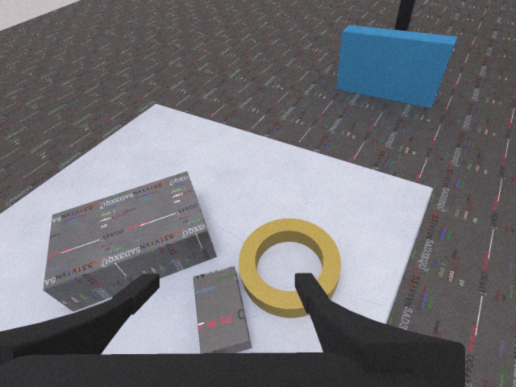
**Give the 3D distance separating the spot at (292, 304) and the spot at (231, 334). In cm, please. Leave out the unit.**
6.6

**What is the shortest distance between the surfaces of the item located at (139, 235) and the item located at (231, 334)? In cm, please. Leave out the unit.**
2.6

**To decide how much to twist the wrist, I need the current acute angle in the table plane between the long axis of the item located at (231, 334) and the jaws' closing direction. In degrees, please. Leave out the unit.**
77

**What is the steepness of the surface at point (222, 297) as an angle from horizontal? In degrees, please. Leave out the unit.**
0

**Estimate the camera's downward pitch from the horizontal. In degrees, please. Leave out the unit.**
47

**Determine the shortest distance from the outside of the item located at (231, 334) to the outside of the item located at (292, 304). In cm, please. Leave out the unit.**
0.4

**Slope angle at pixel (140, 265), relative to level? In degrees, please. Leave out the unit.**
90

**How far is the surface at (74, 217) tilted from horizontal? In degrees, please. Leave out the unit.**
0

